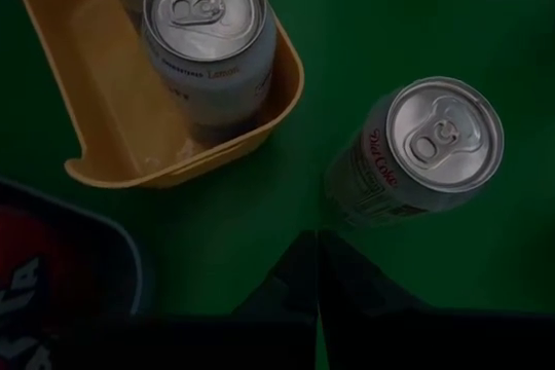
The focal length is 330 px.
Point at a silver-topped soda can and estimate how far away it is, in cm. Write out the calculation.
Pixel: (209, 36)
Opposite edges: (157, 70), (271, 70)
Apparent span = 271 − 157 = 114 px
True span ≈ 5.9 cm
Depth = focal length × true span ÷ apparent span = 330 × 5.9 ÷ 114 = 17.1 cm
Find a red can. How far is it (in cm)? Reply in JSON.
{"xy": [17, 282], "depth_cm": 15.3}
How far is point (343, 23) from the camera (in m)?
0.305
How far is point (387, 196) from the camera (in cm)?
16.6
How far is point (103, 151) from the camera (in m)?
0.235
